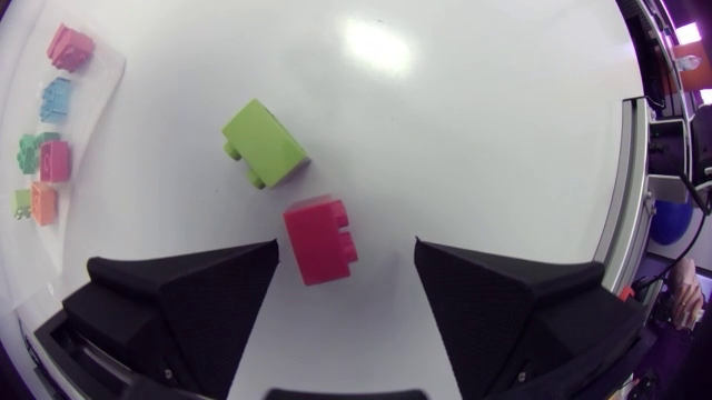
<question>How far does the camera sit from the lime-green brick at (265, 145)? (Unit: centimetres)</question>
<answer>The camera is 9.1 centimetres from the lime-green brick at (265, 145).</answer>
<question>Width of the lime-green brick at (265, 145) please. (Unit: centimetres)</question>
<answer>2.0 centimetres wide.</answer>
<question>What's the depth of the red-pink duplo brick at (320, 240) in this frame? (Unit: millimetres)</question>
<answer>I'd estimate 95 millimetres.</answer>
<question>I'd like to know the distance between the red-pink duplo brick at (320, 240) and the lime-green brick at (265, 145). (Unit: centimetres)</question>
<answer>They're about 4.2 centimetres apart.</answer>
